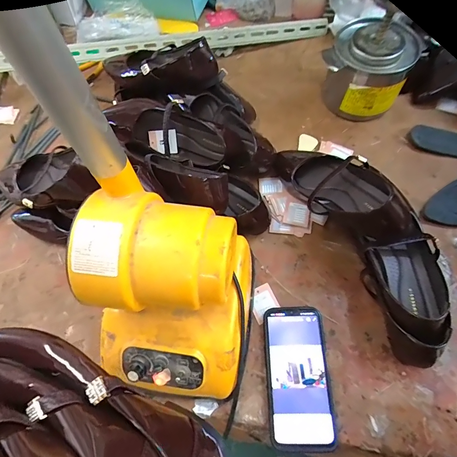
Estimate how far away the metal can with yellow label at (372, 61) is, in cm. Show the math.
Endpoints: (372, 17), (372, 119)
Actual size ≈ 18.6 cm
Size in the image = 119 - 17 = 102 px
Focal length ≈ 310 px
Distance from the camera = focal length · actual size / size in the image = 310 · 18.6 / 102 = 56.5 cm
